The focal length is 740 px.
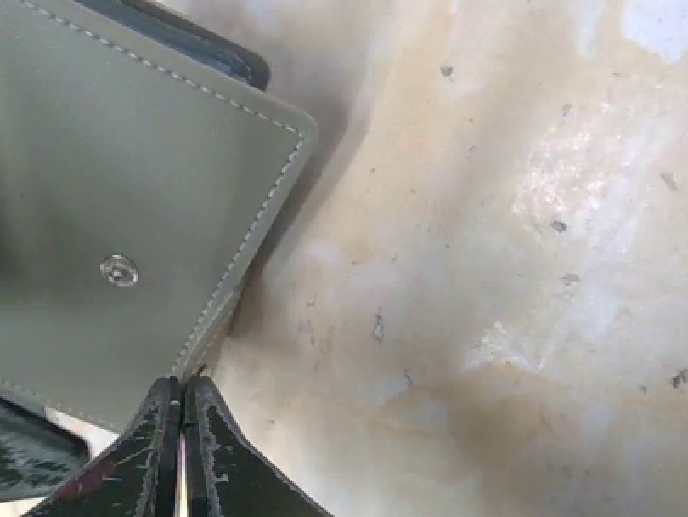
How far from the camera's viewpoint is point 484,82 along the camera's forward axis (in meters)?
0.14

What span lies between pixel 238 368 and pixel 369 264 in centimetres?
4.7

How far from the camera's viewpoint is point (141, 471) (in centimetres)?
8.9

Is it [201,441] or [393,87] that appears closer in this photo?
[201,441]

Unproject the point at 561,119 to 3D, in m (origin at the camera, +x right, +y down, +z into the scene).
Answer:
(0.033, -0.022, 0.125)

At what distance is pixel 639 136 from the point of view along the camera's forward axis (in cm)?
11.8

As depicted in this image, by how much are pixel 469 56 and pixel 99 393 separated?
10.8cm

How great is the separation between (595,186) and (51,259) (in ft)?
0.36

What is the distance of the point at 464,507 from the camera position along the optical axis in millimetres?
134

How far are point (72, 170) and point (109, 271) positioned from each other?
25 mm

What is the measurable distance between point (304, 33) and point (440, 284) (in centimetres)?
6.6

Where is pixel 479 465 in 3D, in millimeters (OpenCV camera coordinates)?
(23, 36, 132)

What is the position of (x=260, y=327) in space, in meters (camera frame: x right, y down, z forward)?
(-0.020, 0.016, 0.172)

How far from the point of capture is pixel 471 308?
13.5 centimetres

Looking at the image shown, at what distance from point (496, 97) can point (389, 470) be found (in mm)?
71

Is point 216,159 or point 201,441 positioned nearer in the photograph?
point 201,441

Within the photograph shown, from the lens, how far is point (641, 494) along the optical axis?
11.5cm

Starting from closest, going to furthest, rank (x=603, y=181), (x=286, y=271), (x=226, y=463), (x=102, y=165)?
(x=226, y=463), (x=603, y=181), (x=102, y=165), (x=286, y=271)

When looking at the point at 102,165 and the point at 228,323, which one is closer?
the point at 102,165

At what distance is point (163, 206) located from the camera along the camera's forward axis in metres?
0.15

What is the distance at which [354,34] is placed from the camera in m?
0.15

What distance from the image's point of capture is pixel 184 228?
0.15 m

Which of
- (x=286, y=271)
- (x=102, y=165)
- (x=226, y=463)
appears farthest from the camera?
(x=286, y=271)
